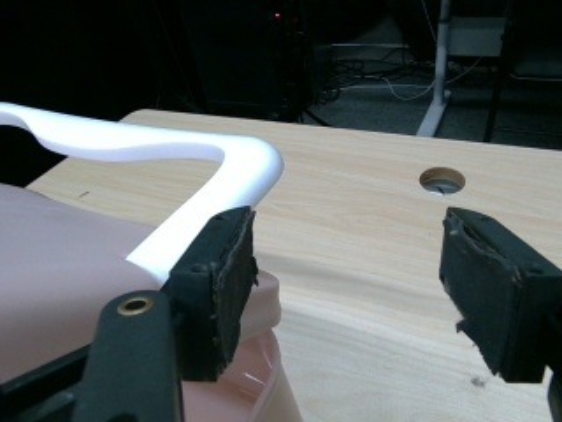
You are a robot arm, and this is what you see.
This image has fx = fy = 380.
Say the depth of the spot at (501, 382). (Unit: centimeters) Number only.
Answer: 25.4
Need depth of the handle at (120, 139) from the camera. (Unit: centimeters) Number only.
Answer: 19.8
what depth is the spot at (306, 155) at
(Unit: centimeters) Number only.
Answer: 50.1
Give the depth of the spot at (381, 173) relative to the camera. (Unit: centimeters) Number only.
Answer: 44.6
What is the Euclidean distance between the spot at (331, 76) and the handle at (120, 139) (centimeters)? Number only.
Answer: 205.4
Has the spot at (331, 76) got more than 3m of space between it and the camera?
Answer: no
